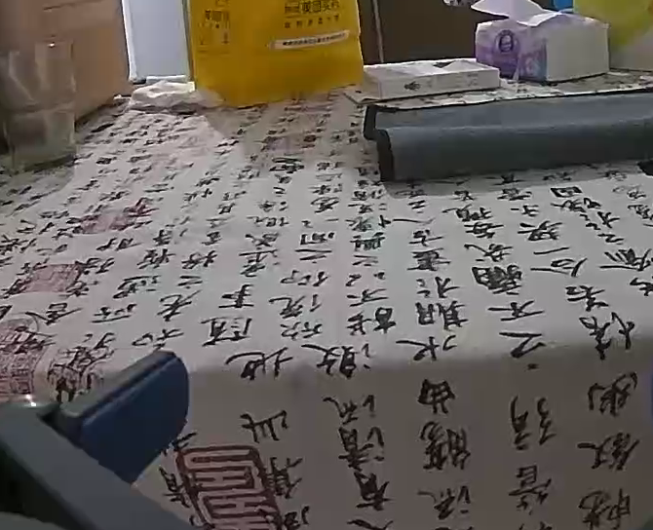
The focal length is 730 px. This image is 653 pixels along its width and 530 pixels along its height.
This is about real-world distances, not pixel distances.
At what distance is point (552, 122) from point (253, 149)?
24.8 cm

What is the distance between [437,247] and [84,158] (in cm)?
39.7

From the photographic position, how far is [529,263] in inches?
13.17

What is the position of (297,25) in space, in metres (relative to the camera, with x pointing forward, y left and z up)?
(0.773, 0.035, 0.261)

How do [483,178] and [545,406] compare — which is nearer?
[545,406]

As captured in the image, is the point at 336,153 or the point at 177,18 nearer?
the point at 336,153

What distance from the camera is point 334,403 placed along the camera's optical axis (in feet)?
0.902

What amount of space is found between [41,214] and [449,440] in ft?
1.115

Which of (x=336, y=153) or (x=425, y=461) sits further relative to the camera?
(x=336, y=153)

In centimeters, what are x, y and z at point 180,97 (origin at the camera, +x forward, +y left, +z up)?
(80.8, 16.9, 18.7)

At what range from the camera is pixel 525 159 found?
46.6 centimetres

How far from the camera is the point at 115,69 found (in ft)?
2.920

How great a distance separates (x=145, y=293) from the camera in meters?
0.350

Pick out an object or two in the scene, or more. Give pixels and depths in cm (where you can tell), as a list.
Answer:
- glass (32, 105)
- grey towel (573, 130): 46.4 cm
- table (523, 309): 29.4 cm

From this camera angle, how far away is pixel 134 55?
3055 mm

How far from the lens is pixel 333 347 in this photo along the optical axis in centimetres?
28.3

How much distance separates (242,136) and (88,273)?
11.87 inches

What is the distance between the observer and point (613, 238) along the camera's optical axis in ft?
1.143
